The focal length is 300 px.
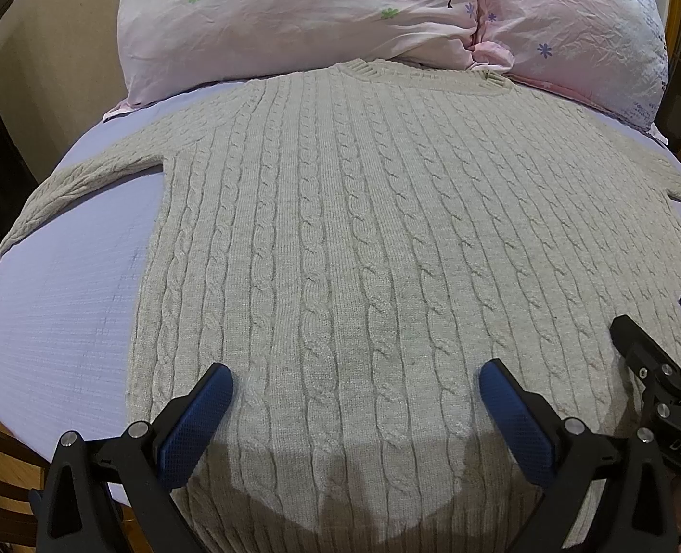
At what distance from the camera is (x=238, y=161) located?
0.192 metres

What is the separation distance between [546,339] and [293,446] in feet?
0.390

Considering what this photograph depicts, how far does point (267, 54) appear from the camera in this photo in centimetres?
28.8

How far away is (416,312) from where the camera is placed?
124mm

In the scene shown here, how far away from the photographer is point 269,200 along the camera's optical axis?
0.166m

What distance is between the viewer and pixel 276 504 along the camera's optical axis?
0.274ft

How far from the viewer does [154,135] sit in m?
0.248

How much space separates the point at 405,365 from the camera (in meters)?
0.112

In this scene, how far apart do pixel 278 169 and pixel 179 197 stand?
0.069 m

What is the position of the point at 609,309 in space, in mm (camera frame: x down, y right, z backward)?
(18, 151, -115)

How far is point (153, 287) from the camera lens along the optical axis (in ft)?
0.438

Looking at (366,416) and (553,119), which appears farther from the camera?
(553,119)

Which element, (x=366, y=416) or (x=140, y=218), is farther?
(x=140, y=218)

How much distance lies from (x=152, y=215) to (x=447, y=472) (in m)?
0.224

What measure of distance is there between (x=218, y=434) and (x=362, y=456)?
2.22 inches

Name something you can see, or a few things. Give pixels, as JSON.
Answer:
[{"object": "lavender bed sheet", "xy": [64, 305]}, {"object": "beige cable-knit sweater", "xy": [358, 238]}]

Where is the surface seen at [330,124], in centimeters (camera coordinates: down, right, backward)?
(-12.2, -0.9, -21.6)

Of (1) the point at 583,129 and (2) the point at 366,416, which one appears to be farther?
(1) the point at 583,129
